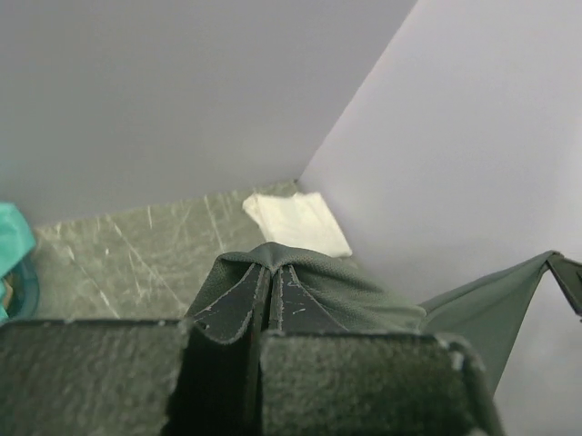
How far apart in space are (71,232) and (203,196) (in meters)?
0.313

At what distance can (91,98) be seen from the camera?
52.7 centimetres

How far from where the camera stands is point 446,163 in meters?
0.819

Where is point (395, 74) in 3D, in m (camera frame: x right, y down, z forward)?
(0.256, -0.356, 0.861)

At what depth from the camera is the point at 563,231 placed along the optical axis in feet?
2.257

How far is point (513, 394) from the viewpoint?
825 millimetres

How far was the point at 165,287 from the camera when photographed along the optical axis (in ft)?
2.269

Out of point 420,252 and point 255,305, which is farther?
point 420,252

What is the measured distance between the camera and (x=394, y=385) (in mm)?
30

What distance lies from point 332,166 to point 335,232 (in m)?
0.197

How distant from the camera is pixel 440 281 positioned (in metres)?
0.887

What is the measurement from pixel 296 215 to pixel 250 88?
0.390 metres

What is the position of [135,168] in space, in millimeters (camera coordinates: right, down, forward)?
(-301, -101, 690)

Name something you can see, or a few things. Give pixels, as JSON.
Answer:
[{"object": "grey cloth", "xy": [364, 291]}]

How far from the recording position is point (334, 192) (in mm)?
1066

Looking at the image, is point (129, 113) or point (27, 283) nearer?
point (27, 283)

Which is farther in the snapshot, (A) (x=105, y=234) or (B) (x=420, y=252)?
(B) (x=420, y=252)

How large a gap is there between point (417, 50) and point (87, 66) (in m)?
0.683
